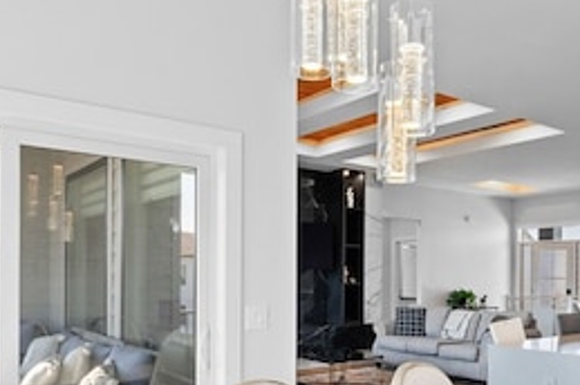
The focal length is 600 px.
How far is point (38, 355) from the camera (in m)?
2.368
